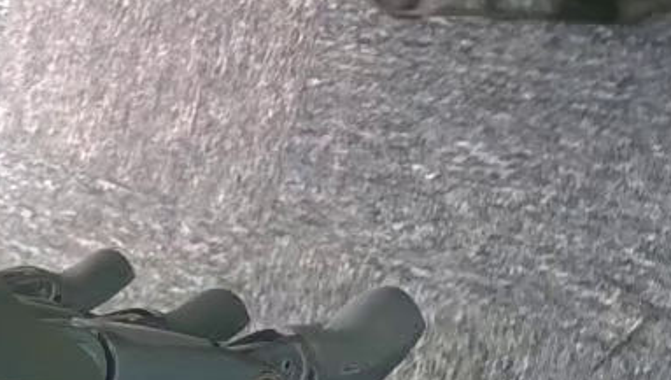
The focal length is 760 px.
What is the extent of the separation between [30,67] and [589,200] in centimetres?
68.6

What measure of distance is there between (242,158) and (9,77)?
41.3cm

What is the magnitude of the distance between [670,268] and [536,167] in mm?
112

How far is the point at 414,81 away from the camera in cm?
66.2

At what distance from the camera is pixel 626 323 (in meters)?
0.57

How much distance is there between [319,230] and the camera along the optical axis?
691mm

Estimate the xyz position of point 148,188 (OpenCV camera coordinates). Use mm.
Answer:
(-202, -2, 796)

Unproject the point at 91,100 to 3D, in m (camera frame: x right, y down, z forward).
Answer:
(-0.287, -0.105, 0.857)

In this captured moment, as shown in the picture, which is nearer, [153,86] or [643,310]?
[643,310]

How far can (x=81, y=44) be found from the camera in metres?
0.88

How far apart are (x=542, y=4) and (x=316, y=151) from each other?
0.749ft

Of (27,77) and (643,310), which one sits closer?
(643,310)

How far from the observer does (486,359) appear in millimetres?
610

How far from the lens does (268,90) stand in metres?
0.73

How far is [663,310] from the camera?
1.835 ft

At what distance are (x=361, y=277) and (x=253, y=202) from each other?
0.437ft

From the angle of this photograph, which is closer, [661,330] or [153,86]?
[661,330]

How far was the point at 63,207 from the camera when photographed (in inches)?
33.92

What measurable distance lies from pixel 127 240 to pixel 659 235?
0.51m

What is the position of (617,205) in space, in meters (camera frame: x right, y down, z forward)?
(0.198, 0.009, 0.579)

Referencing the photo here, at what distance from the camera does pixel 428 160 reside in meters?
0.65
